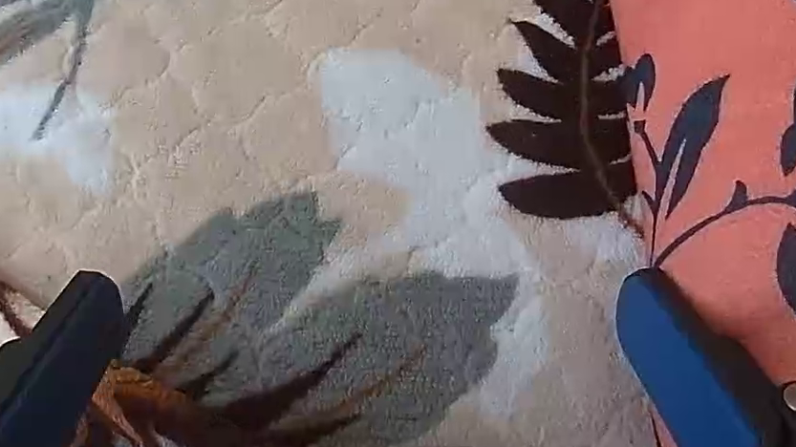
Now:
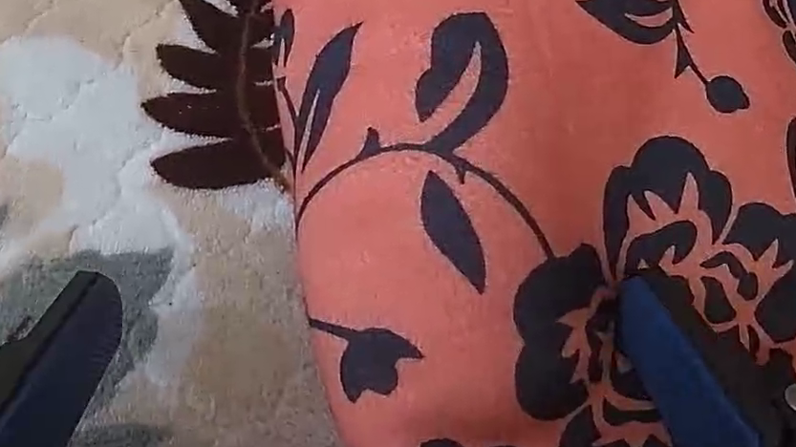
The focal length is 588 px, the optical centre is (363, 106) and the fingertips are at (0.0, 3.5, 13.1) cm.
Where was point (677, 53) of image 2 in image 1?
out of view
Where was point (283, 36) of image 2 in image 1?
[640, 80]
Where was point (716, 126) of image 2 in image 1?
out of view
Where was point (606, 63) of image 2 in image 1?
out of view
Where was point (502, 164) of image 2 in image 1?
out of view
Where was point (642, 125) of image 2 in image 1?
out of view
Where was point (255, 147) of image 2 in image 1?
[600, 180]
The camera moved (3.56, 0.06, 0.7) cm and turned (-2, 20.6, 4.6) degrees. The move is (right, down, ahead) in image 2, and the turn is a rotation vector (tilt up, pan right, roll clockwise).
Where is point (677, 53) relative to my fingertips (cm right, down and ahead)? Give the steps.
Match in image 1: out of view, so can't triangulate
Estimated depth ≈ 12.1 cm
Right of the camera ≈ 7.2 cm
Down from the camera ≈ -1.2 cm
Offset = (right, down, depth) − fingertips = (7.2, -1.2, 12.1) − (0.0, 3.5, 13.1) = (7.2, -4.7, -1.0) cm
Between the fingers? no
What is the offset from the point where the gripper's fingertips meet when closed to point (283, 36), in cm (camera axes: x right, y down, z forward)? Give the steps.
Match in image 1: (640, 80)
Lens distortion: too large to triangulate
Estimated depth ≈ 13.2 cm
Right of the camera = (x − centre x) × depth ÷ focal length = (283 − 363) × 13.2 ÷ 588 = -1.8 cm
Down from the camera = (y − centre y) × depth ÷ focal length = (36 − 106) × 13.2 ÷ 588 = -1.6 cm
Offset = (right, down, depth) − fingertips = (-1.8, -1.6, 13.2) − (0.0, 3.5, 13.1) = (-1.8, -5.1, 0.1) cm
Between the fingers? no
